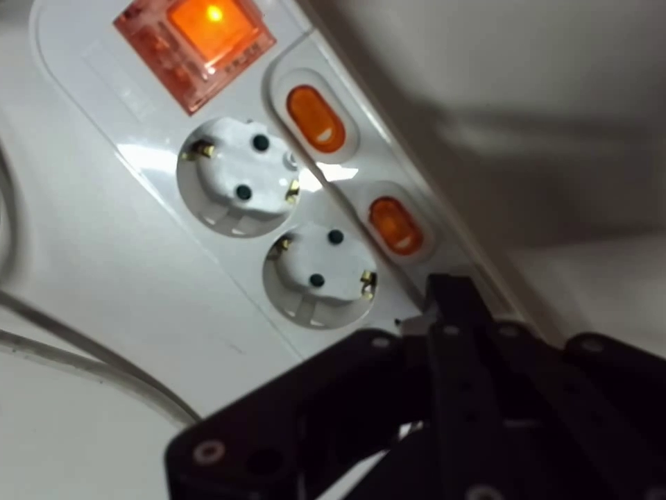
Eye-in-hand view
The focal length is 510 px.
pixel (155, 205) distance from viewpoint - 21.0 centimeters.
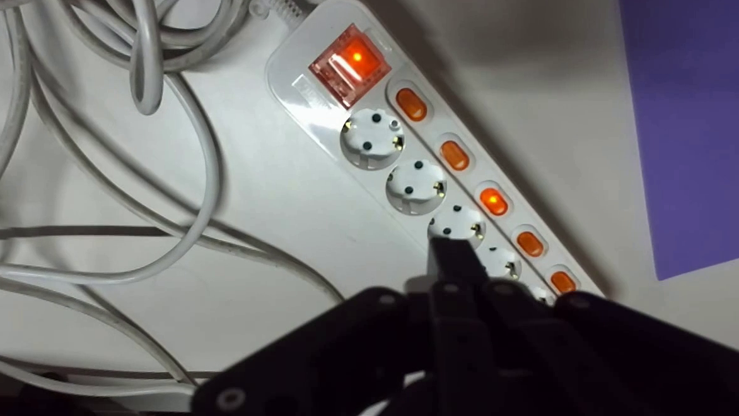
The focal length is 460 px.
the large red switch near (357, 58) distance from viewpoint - 26.3 centimeters.
